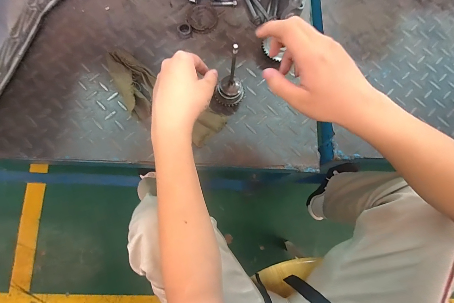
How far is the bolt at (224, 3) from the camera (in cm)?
45.0
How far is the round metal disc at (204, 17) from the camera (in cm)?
44.6
